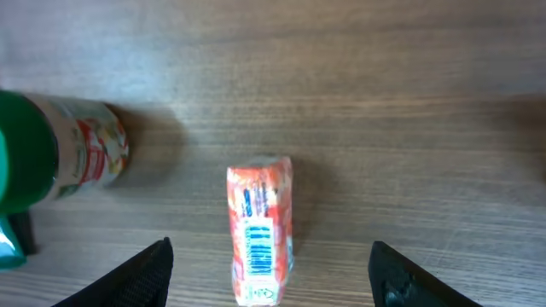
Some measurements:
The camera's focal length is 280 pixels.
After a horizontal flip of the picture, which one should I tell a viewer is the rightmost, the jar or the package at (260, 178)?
The jar
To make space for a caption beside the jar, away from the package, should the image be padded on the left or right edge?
Left
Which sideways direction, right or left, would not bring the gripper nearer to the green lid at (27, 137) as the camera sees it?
Right
